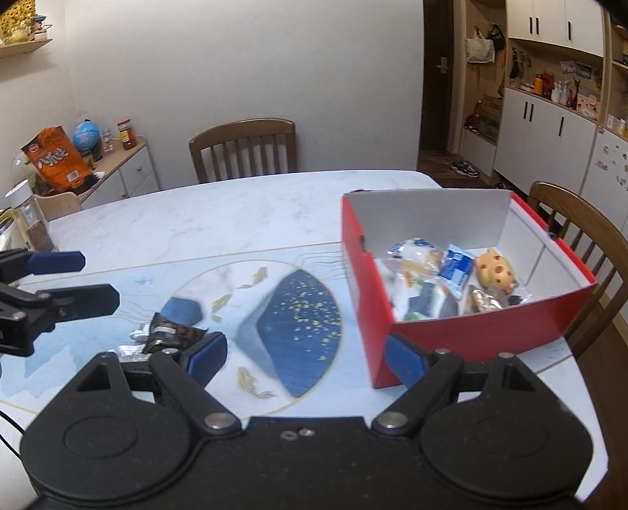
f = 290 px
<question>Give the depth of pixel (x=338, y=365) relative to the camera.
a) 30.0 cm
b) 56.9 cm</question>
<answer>a</answer>
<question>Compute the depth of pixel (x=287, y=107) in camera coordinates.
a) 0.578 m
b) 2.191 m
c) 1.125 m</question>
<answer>c</answer>
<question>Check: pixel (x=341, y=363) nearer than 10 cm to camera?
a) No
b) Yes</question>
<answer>a</answer>
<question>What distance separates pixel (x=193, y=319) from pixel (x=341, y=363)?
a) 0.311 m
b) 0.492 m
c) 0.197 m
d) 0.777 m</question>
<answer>c</answer>
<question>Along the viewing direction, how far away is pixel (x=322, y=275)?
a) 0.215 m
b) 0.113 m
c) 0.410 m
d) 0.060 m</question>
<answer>c</answer>
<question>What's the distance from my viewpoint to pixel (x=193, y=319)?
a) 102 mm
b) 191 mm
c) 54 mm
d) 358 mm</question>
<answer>d</answer>
